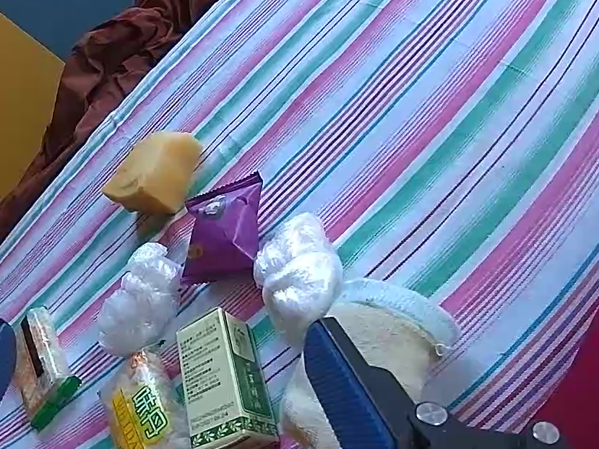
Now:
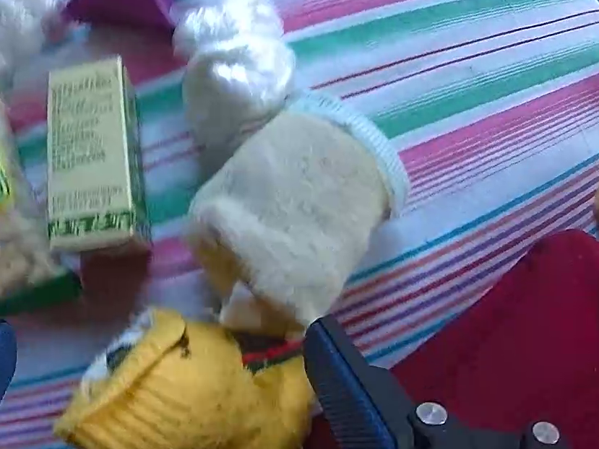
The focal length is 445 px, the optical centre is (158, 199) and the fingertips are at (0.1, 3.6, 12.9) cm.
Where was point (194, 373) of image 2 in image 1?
out of view
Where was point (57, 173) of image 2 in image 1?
[192, 402]
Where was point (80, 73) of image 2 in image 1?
[196, 326]
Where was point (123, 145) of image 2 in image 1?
[231, 371]
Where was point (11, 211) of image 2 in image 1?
[170, 435]
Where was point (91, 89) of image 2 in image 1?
[204, 336]
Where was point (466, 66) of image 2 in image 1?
[501, 166]
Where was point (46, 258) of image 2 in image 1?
out of view
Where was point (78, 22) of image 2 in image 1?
[195, 282]
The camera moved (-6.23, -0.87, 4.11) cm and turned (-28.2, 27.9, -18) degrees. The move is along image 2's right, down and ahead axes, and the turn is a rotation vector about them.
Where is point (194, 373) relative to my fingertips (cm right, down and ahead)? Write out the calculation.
Match in image 1: out of view, so can't triangulate
Depth ≈ 10.6 cm
Right of the camera ≈ 0.9 cm
Down from the camera ≈ 4.4 cm
Offset = (right, down, depth) − fingertips = (0.9, 4.4, 10.6) − (0.1, 3.6, 12.9) = (0.8, 0.8, -2.3) cm
Between the fingers? yes
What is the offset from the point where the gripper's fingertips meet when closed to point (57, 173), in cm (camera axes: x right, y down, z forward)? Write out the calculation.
Match in image 1: (192, 402)
Lens distortion: large, but it has little effect on this depth
With the camera's turn undone = (192, 402) rotated by (28.2, -27.9, 18) degrees = (-62, 143)
Disparity in x = -62 − 57 = -119 px
Pixels from centre = -62 − 158 = -220 px
Depth = (focal length × move right − pixels from centre × move ahead) / disparity = (445 × (-6.23) − (-220) × 4.11) / (-119) = (-2772.35 − (-904.2)) / (-119) = -1868.15 / (-119) = 15.7 cm
Right of the camera = (x − centre x) × depth / focal length = (57 − 158) × 15.7 / 445 = -3.6 cm
Down from the camera = (y − centre y) × depth / focal length = (173 − 199) × 15.7 / 445 = -0.9 cm
Offset = (right, down, depth) − fingertips = (-3.6, -0.9, 15.7) − (0.1, 3.6, 12.9) = (-3.7, -4.5, 2.8) cm
Between the fingers? no
